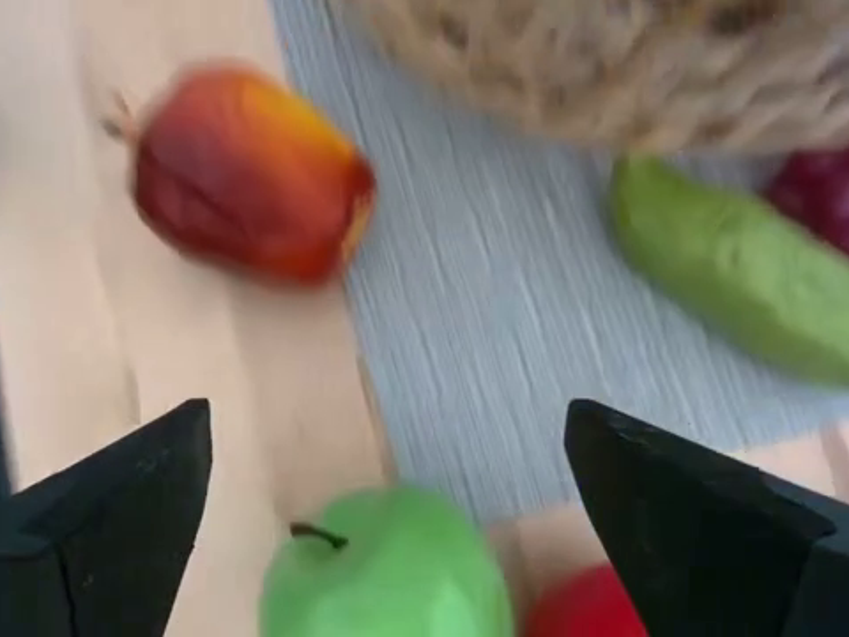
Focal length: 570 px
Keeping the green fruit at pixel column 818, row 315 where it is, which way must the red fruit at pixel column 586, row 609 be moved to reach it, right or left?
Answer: Right
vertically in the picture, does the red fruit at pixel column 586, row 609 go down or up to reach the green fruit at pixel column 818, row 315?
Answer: Up
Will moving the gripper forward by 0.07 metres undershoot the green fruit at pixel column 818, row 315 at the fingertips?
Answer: Yes
